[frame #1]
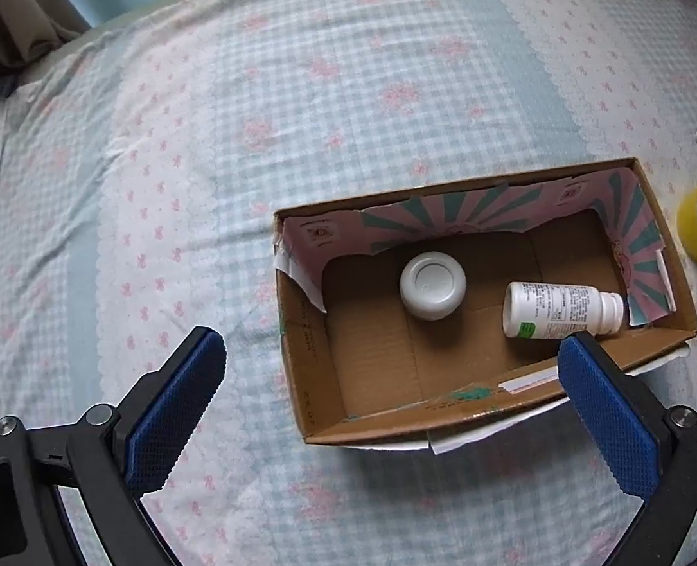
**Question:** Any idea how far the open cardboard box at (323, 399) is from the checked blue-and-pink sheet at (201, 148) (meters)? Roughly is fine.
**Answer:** 0.33 m

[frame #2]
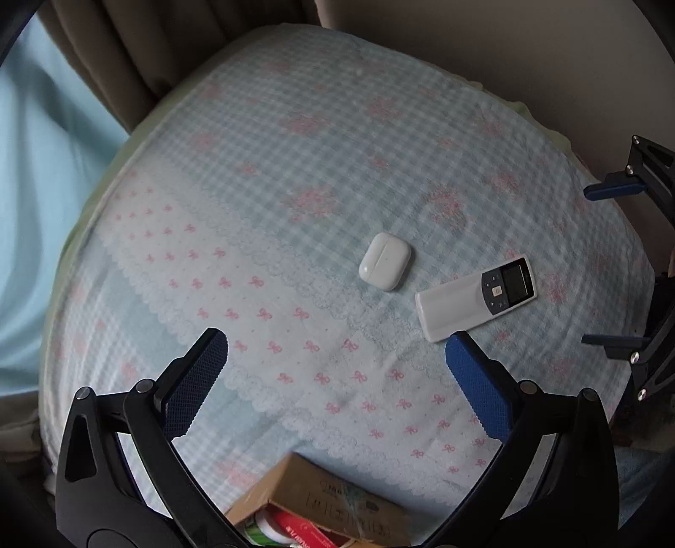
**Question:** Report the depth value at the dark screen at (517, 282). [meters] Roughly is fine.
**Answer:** 0.25 m

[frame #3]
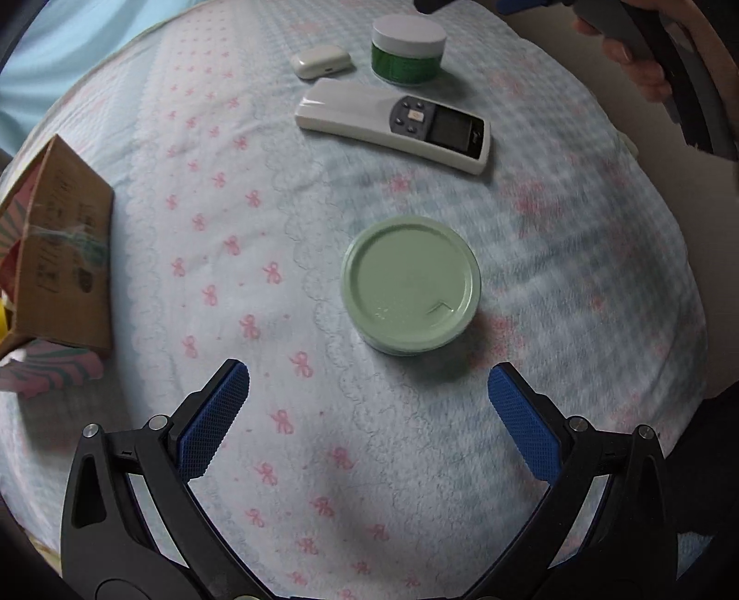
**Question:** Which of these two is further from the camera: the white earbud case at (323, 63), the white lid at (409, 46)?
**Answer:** The white earbud case

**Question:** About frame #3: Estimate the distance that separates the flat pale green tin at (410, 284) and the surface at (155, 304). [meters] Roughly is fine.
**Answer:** 0.18 m

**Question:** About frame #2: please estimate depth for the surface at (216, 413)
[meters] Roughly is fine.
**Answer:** 0.25 m

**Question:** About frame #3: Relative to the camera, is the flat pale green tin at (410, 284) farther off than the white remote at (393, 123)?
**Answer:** No

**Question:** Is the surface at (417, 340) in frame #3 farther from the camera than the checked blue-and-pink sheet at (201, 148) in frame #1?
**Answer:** No

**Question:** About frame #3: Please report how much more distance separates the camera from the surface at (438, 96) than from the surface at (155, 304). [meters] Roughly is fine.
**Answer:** 0.05 m

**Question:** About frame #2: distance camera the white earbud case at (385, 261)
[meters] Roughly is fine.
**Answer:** 0.26 m

